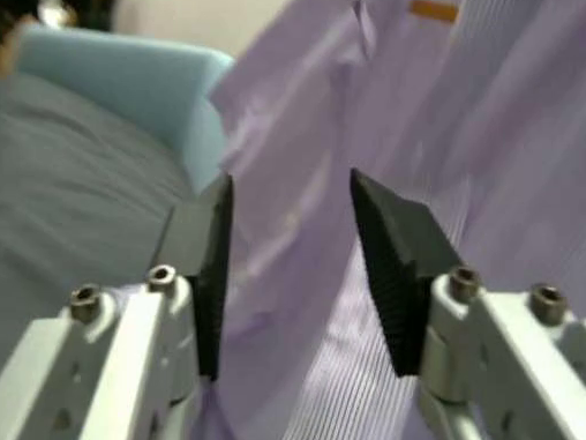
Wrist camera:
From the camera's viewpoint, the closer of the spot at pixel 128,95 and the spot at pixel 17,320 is the spot at pixel 17,320.
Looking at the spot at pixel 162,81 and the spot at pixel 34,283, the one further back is the spot at pixel 162,81.
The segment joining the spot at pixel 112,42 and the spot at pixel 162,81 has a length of 187 millimetres.
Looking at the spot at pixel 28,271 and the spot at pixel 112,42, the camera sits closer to the spot at pixel 28,271.
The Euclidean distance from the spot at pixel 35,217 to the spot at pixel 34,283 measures 145 millimetres.
